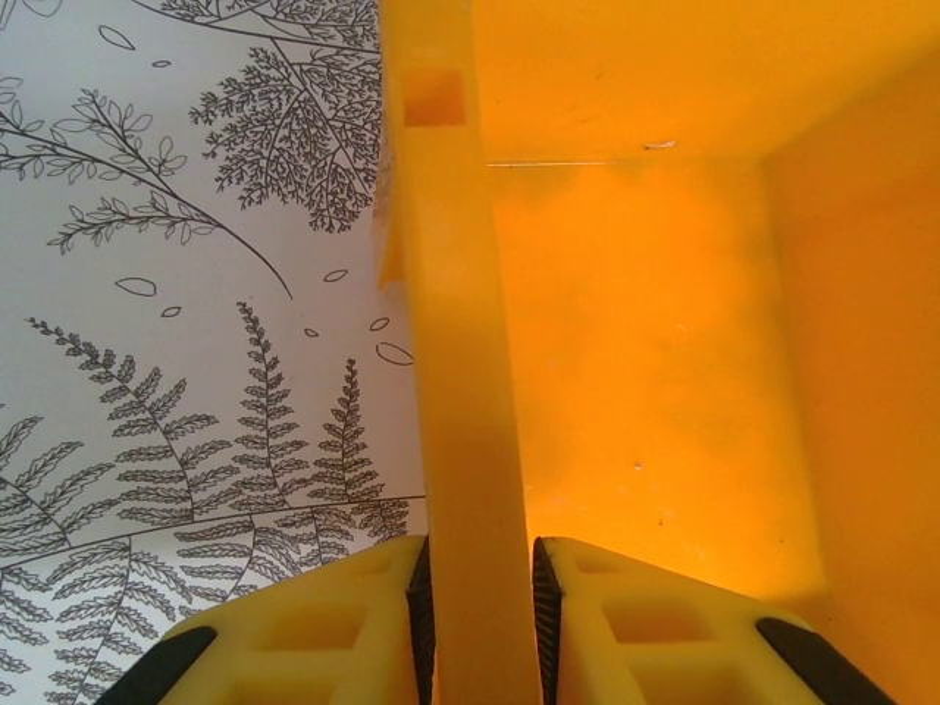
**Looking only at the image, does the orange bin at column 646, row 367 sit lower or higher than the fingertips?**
In the image, the orange bin at column 646, row 367 appears higher than the fingertips.

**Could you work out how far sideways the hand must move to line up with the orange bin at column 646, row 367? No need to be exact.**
4 centimeters to the right, roughly.

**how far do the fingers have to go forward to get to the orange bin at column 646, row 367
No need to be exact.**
Roughly 6 centimeters ahead of the tips.

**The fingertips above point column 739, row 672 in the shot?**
Yes.

